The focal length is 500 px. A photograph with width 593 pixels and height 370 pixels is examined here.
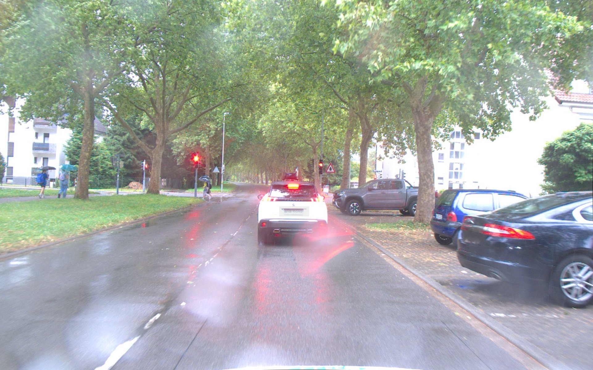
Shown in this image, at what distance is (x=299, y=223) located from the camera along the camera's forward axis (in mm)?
11916

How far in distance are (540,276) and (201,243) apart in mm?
8225

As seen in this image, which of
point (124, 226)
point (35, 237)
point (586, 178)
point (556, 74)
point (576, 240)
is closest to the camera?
point (576, 240)

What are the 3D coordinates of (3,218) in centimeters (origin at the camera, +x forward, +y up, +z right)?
(1436, -100, -858)

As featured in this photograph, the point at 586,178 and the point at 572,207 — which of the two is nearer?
the point at 572,207

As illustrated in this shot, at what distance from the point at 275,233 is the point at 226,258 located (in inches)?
87.5

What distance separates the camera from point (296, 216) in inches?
470

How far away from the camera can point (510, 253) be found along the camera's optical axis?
659cm

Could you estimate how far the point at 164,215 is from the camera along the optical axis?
21.5m

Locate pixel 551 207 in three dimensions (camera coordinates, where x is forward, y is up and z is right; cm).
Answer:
(645, -31, 324)

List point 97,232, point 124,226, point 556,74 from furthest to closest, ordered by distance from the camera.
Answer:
point 556,74 > point 124,226 > point 97,232

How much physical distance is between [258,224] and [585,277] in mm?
7241

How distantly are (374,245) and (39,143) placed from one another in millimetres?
58424

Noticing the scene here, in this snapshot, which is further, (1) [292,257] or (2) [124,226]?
(2) [124,226]

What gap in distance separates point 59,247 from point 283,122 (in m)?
46.1

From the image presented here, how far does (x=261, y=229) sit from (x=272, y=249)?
0.51 m

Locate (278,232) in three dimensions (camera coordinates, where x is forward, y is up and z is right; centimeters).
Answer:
(1202, -118, -55)

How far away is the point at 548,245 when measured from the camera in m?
6.44

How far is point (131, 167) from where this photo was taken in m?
67.6

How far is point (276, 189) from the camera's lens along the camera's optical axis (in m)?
12.0

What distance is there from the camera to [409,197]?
82.5ft

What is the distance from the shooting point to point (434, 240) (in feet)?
44.9
